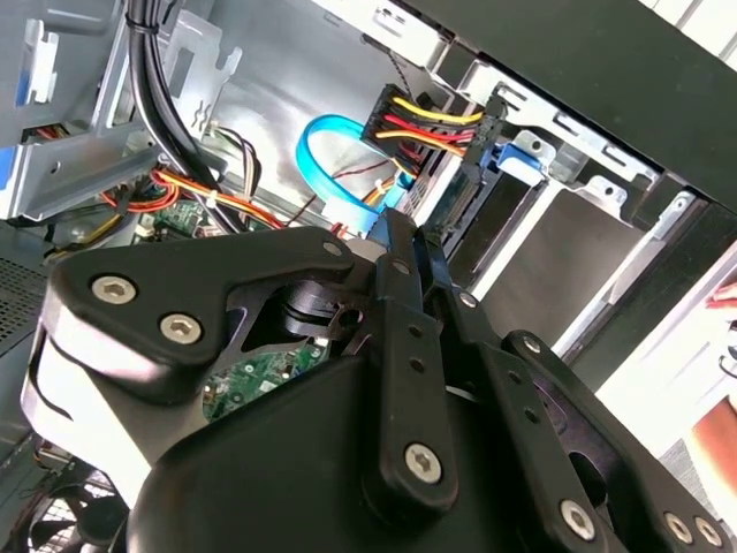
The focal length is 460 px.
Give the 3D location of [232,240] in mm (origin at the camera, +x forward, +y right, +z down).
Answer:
(96, -28, -7)

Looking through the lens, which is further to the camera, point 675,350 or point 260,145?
point 675,350

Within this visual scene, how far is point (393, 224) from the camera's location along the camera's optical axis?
148mm

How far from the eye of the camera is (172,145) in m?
0.222

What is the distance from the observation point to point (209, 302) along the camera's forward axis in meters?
0.078

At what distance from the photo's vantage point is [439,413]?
0.243ft

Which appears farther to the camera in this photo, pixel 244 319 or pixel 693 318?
pixel 693 318

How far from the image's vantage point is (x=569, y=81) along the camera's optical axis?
14.8 cm

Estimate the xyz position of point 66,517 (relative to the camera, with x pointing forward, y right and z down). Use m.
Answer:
(0.326, -0.218, 0.177)

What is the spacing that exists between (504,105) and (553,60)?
0.065ft

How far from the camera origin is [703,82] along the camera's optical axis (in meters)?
0.148

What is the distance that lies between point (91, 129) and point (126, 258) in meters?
0.170

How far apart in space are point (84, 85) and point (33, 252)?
0.134 metres

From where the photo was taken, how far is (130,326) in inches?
2.61

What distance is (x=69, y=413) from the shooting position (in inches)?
2.93

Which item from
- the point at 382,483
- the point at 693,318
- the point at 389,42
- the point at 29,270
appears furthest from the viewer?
the point at 693,318

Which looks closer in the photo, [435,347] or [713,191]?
[435,347]

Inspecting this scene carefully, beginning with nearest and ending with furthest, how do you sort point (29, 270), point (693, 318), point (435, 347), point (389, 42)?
point (435, 347) → point (389, 42) → point (29, 270) → point (693, 318)

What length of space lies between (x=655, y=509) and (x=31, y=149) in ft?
0.732

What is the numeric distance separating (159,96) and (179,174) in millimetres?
48

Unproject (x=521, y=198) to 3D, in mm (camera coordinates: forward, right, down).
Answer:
(186, 63, -31)

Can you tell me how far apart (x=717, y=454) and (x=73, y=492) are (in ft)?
1.967

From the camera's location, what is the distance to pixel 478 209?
0.617 ft
